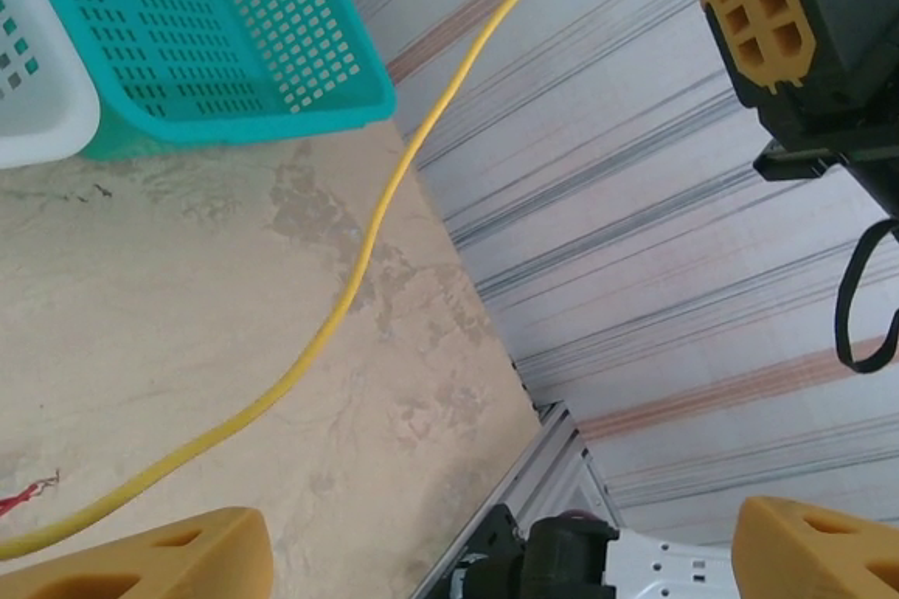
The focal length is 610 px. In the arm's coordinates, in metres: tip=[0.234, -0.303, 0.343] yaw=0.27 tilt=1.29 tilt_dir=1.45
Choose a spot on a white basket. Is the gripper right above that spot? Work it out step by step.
White basket: at (50, 104)
Going straight down, the gripper lands: left of the picture
Offset right in the picture ≈ -0.069 m, after correcting for the viewing angle (in raw pixels, the point is right of the landing spot)
Offset up in the picture ≈ 0.226 m
Picture right, in the arm's axes = (cos(yaw), sin(yaw)) = (cos(0.27), sin(0.27)) = (0.964, 0.267)
Picture up, in the arm's axes = (-sin(yaw), cos(yaw)) = (-0.267, 0.964)
Move = offset right · picture right + offset up · picture up = -0.069 · (0.964, 0.267) + 0.226 · (-0.267, 0.964) = (-0.127, 0.199) m
Target = tip + move = (0.234, -0.303) + (-0.127, 0.199) = (0.107, -0.104) m
Distance to move = √((-0.127)² + 0.199²) = 0.236 m
Lined up (within 0.02 m)? 0.236 ≥ 0.02, so no
